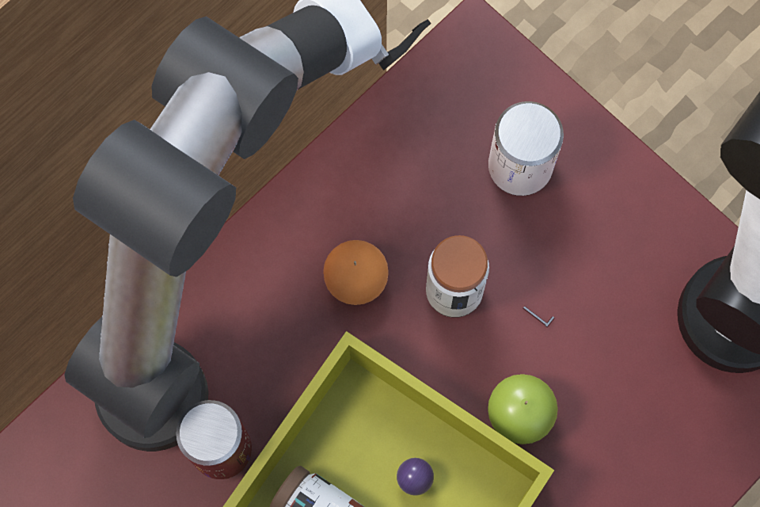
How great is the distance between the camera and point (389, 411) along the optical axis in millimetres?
1579

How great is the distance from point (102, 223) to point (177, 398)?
32.5 centimetres

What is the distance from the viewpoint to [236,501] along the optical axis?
1482mm

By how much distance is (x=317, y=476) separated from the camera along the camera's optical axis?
1.52 metres

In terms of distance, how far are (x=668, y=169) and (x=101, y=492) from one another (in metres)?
0.73

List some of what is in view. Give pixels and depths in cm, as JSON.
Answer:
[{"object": "can", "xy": [525, 147], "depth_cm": 154.8}]

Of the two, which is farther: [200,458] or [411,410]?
[411,410]

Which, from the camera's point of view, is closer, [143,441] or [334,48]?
[334,48]

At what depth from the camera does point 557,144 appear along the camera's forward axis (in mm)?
1549

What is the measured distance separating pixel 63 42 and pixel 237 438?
425mm

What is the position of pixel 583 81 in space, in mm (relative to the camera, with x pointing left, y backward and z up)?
(-339, -2417, 286)

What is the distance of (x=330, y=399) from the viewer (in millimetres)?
1583

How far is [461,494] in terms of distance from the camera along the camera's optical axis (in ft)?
5.10

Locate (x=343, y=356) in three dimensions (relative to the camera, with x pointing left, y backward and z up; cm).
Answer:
(3.9, -153.6, -10.9)

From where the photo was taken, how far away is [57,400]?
158.7 centimetres

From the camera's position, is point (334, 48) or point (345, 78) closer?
point (334, 48)

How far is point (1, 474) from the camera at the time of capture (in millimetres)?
1565

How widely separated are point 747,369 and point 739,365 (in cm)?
1.6
